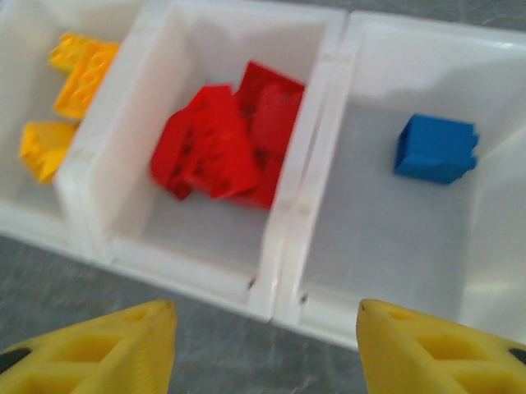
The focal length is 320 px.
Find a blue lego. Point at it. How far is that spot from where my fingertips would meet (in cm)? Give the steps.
Where the fingertips would meet: at (267, 315), depth ≈ 9.3 cm
Blue lego: at (436, 145), depth ≈ 20.2 cm
Forward = object depth - fingertip depth = 20.2 - 9.3 = 10.9 cm
Right of the fingertips ≈ 10.7 cm
Down from the fingertips ≈ -6.6 cm
Straight-line distance = √(forward² + right² + down²) = √(10.9² + 10.7² + (-6.6)²) = 16.6 cm
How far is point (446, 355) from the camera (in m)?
0.071
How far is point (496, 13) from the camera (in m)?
0.269
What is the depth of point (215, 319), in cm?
21.7
